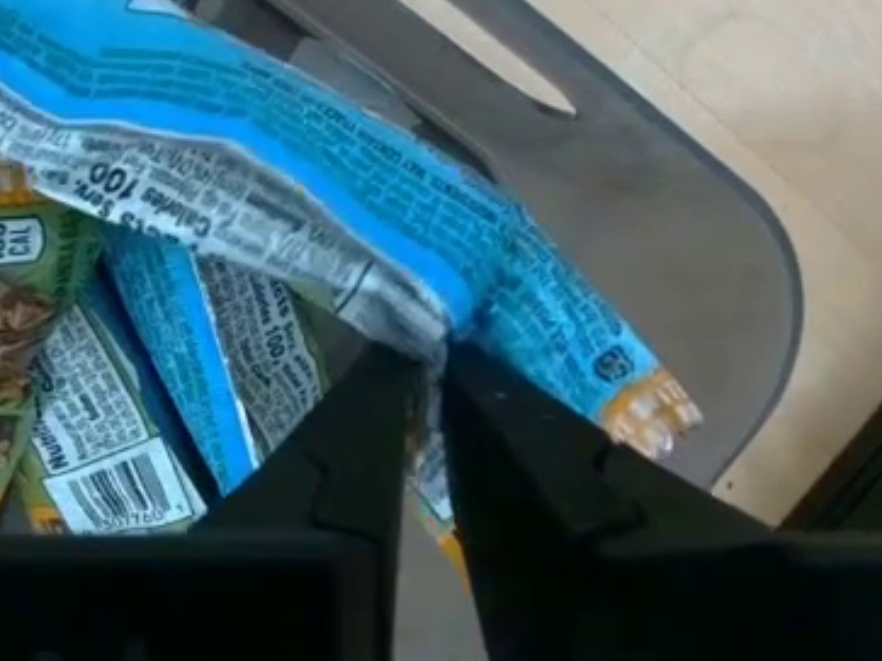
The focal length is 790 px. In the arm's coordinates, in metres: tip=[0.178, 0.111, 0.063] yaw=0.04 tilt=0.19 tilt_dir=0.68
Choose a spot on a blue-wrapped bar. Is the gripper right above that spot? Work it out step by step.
Blue-wrapped bar: at (200, 139)
Spot straight below the gripper: (344, 235)
Offset right in the image ≈ -0.029 m
Offset up in the image ≈ 0.032 m
Image right, in the arm's axes = (cos(yaw), sin(yaw)) = (cos(0.04), sin(0.04)) = (0.999, 0.040)
Image up, in the arm's axes = (-sin(yaw), cos(yaw)) = (-0.040, 0.999)
Move = offset right × image right + offset up × image up = -0.029 × (0.999, 0.040) + 0.032 × (-0.040, 0.999) = (-0.030, 0.031) m
Goal = tip + move = (0.178, 0.111) + (-0.030, 0.031) = (0.148, 0.142) m
Length of the move = √((-0.030)² + 0.031²) = 0.043 m
Lined up (within 0.02 m)? 0.043 ≥ 0.02, so no
